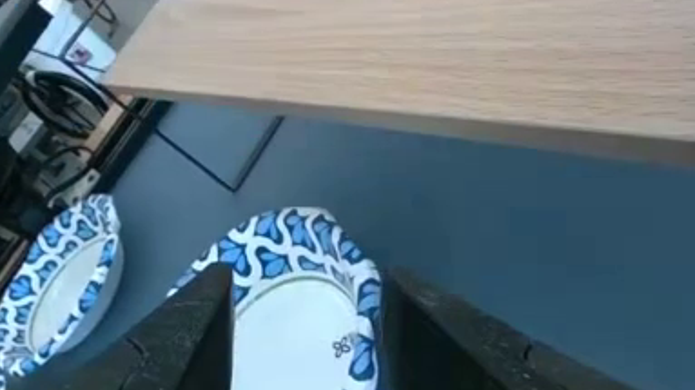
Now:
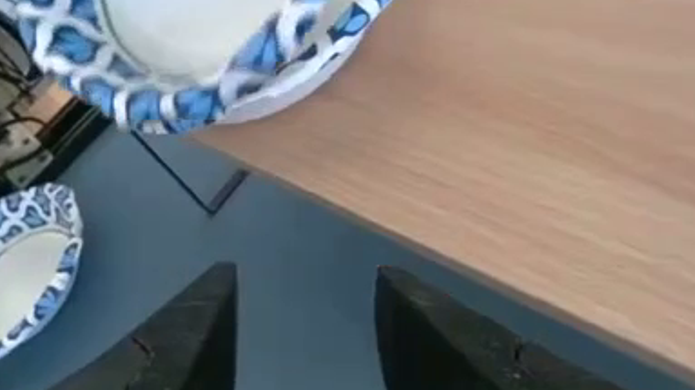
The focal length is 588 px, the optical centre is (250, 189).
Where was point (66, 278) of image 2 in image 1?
[104, 271]
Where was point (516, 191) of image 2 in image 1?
[417, 34]
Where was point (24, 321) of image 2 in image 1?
[71, 316]
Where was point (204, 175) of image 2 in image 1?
[227, 160]
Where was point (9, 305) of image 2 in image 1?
[64, 308]
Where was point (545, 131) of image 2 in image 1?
out of view
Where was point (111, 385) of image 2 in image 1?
on the gripper
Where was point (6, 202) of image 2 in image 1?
[59, 220]
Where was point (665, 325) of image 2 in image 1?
[544, 100]
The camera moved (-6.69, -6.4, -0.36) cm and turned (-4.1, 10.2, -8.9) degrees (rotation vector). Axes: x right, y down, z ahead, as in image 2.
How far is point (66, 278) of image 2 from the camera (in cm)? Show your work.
In image 1: (104, 271)
Lens distortion: small
Without the rotation = (104, 271) rotated by (4.1, -10.2, 8.9) degrees = (-20, 199)
Parallax in x = -20 − 66 = -86 px
Pixels from centre = -20 − 250 = -270 px
Depth = (focal length × move right − pixels from centre × move ahead) / parallax = (588 × (-6.69) − (-270) × (-0.36)) / (-86) = (-3933.72 − 97.2) / (-86) = -4030.92 / (-86) = 46.9 cm
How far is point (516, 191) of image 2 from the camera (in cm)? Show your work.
In image 1: (417, 34)
Lens distortion: small
Without the rotation = (417, 34) rotated by (4.1, -10.2, 8.9) degrees = (335, 14)
Parallax in x = 335 − 516 = -181 px
Pixels from centre = 335 − 250 = 85 px
Depth = (focal length × move right − pixels from centre × move ahead) / parallax = (588 × (-6.69) − 85 × (-0.36)) / (-181) = (-3933.72 − (-30.6)) / (-181) = -3903.12 / (-181) = 21.6 cm
